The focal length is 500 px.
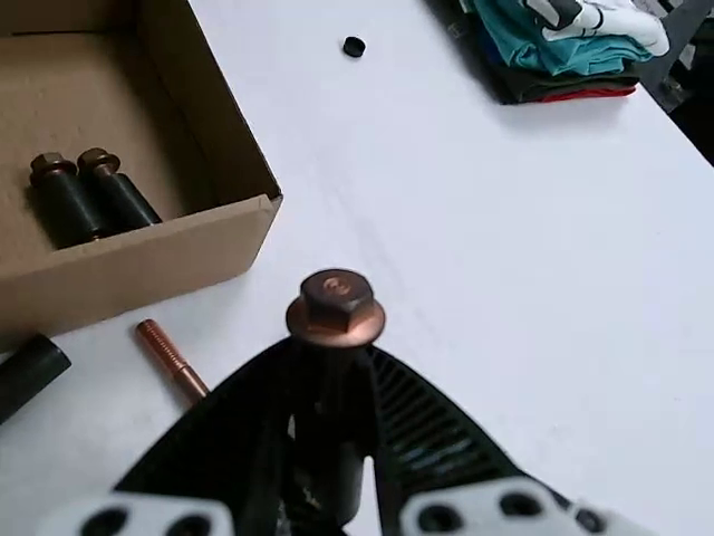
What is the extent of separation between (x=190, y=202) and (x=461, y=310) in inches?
6.41

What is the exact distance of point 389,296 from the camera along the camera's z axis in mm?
283

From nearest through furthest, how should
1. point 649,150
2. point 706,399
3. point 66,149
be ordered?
point 66,149
point 706,399
point 649,150

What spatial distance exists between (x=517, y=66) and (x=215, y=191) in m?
0.260

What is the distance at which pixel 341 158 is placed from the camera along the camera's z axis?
0.321 meters

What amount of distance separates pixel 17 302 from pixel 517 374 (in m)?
0.241

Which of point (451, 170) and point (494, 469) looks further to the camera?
point (451, 170)

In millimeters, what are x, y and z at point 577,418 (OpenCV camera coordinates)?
(124, 84, 284)

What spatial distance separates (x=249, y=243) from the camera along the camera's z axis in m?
0.232

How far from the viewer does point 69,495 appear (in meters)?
0.194

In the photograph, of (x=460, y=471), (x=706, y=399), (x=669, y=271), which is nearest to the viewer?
(x=460, y=471)

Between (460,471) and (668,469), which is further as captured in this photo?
(668,469)

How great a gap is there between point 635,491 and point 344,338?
0.253 metres

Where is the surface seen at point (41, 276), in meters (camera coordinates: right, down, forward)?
(-0.108, 0.003, 0.173)

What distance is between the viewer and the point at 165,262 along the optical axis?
0.208 m

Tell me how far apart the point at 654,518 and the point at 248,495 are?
0.913ft

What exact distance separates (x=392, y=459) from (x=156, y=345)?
0.546ft

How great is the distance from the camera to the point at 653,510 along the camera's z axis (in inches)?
10.70

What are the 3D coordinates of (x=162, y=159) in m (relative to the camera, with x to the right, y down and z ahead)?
(-0.105, -0.059, 0.273)

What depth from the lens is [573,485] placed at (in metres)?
0.264

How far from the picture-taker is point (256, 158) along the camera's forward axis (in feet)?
0.752

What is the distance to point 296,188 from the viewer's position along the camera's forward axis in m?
0.299

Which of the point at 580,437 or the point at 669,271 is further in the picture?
the point at 669,271
